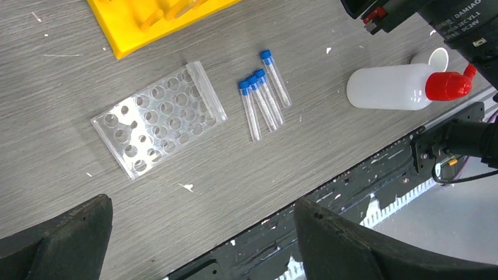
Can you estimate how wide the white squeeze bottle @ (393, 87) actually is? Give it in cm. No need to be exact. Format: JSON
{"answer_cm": 6}

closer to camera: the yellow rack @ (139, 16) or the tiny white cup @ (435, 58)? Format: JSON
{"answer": "yellow rack"}

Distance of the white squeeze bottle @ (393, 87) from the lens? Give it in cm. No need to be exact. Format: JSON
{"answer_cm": 39}

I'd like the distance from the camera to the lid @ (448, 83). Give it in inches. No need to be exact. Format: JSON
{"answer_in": 14}

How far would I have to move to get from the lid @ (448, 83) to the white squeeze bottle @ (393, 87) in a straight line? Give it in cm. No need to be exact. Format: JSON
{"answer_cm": 6}

